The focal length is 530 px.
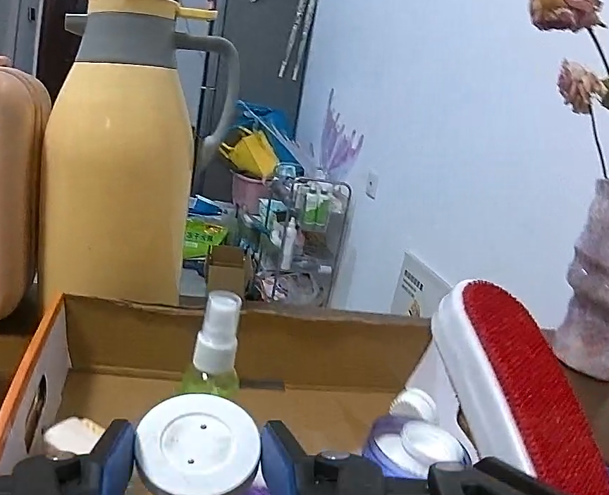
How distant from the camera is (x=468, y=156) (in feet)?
4.504

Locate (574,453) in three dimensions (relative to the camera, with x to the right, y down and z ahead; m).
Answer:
(0.107, 0.073, 0.172)

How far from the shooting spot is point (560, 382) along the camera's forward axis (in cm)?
20.2

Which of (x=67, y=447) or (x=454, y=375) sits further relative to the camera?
(x=67, y=447)

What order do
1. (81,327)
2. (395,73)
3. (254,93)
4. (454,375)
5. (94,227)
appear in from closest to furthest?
(454,375), (81,327), (94,227), (395,73), (254,93)

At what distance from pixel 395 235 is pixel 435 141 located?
1.170ft

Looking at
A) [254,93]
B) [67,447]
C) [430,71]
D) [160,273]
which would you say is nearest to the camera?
[67,447]

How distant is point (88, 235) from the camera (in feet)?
1.364

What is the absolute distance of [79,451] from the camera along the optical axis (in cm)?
25.1

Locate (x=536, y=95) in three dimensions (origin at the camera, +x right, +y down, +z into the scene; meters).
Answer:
(0.547, -0.354, 1.104)

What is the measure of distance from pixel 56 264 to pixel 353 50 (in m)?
2.081

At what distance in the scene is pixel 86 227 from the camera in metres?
0.413

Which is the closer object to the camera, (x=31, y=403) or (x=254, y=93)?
(x=31, y=403)

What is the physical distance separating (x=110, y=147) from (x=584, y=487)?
0.394m

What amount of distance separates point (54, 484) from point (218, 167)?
2987 mm

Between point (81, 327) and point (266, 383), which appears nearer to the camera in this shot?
point (81, 327)

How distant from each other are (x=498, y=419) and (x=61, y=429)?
23.2cm

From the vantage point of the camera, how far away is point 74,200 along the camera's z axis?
16.03 inches

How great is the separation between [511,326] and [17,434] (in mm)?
249

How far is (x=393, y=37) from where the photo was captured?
185.8 centimetres

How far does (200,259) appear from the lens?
2559 millimetres

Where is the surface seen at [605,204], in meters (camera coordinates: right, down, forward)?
(0.382, -0.063, 0.584)

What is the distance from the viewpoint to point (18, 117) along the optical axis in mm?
375
